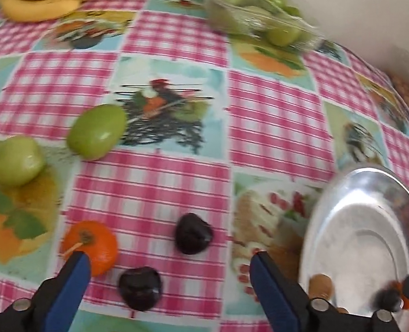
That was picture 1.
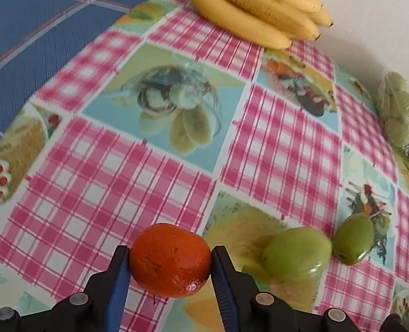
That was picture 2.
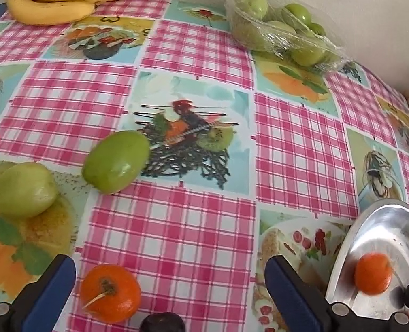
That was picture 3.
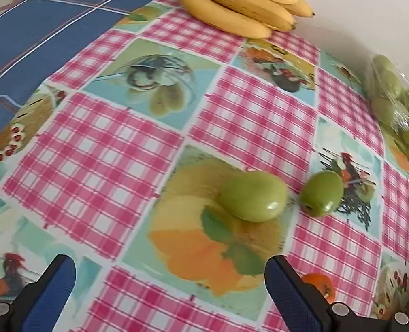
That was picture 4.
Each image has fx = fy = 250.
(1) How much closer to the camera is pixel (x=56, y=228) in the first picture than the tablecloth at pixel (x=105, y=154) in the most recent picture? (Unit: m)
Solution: 0.044
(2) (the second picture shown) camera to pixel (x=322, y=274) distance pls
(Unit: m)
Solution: 0.182
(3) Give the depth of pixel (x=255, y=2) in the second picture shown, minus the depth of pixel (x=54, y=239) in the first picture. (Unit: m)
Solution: 0.109
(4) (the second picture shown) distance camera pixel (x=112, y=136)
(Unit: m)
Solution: 0.178
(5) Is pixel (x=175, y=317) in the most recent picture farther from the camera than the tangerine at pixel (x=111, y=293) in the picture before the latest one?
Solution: yes
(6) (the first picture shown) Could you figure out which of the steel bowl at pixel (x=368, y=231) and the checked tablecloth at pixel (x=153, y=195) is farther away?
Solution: steel bowl
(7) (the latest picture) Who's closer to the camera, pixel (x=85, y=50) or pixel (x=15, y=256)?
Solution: pixel (x=15, y=256)
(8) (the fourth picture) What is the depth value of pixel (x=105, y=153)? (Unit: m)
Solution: 0.201
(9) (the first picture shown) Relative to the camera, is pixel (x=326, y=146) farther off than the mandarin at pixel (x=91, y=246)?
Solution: yes
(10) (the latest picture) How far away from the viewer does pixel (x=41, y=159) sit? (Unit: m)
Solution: 0.184
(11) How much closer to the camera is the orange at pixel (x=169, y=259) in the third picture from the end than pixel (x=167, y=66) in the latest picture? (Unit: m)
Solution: 0.169
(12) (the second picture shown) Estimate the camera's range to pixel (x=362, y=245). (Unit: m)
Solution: 0.171
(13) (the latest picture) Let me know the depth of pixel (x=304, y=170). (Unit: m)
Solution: 0.240
